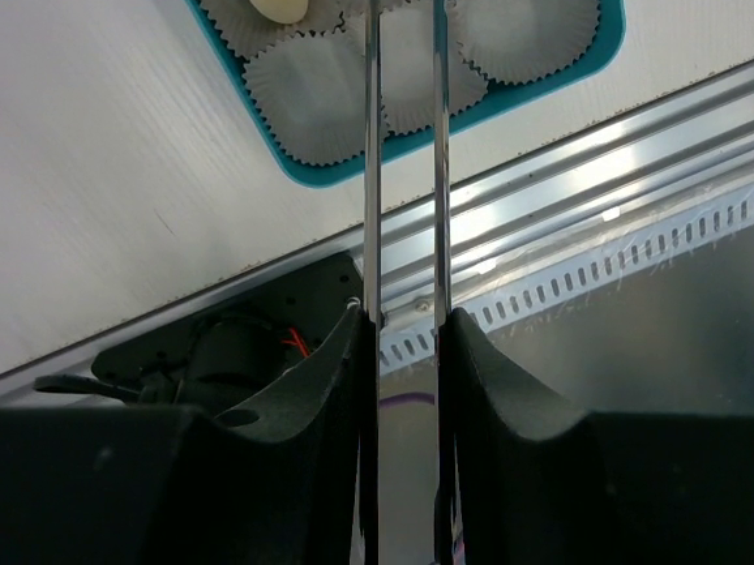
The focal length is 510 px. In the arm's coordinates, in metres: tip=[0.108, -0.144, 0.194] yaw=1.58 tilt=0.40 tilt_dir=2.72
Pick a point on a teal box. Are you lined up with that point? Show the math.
Teal box: at (502, 98)
Where the gripper would land: (360, 148)
Error right in the picture: about 0.078 m
Error up in the picture: about 0.026 m
Picture right, in the arm's axes = (cos(yaw), sin(yaw)) = (cos(1.58), sin(1.58)) = (-0.009, 1.000)
Picture up, in the arm's axes = (-sin(yaw), cos(yaw)) = (-1.000, -0.009)
Move = error right * picture right + error up * picture up = 0.078 * (-0.009, 1.000) + 0.026 * (-1.000, -0.009) = (-0.027, 0.078) m
Target = tip + move = (0.108, -0.144) + (-0.027, 0.078) = (0.081, -0.066) m
Length of the move = sqrt((-0.027)^2 + 0.078^2) = 0.083 m
Lined up (within 0.02 m)? 0.083 >= 0.02, so no
